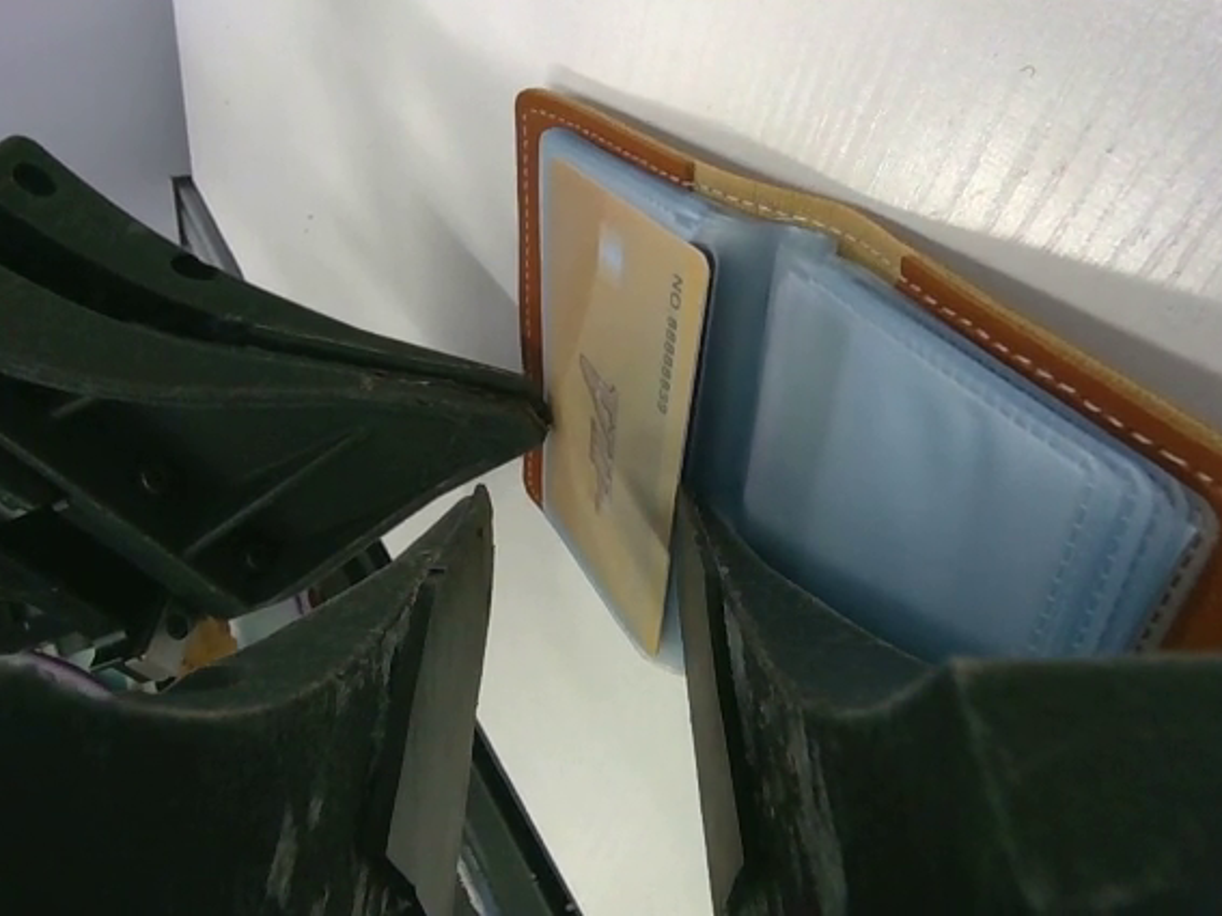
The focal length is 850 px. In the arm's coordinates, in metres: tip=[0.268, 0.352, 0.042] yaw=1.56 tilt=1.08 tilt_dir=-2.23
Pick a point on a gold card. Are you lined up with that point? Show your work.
Gold card: pixel (623, 285)
Spot straight below the gripper: (638, 499)
Gap right in the picture: about 0.000 m
Gap up in the picture: about 0.040 m
Picture right, in the arm's axes = (cos(yaw), sin(yaw)) = (cos(1.56), sin(1.56)) = (0.011, 1.000)
Picture up, in the arm's axes = (-sin(yaw), cos(yaw)) = (-1.000, 0.011)
Move = gap right * picture right + gap up * picture up = 0.000 * (0.011, 1.000) + 0.040 * (-1.000, 0.011) = (-0.040, 0.000) m
New position = tip + move = (0.268, 0.352) + (-0.040, 0.000) = (0.228, 0.352) m
Length of the move = sqrt((-0.040)^2 + 0.000^2) = 0.040 m
Lined up (within 0.02 m)? 0.040 >= 0.02, so no
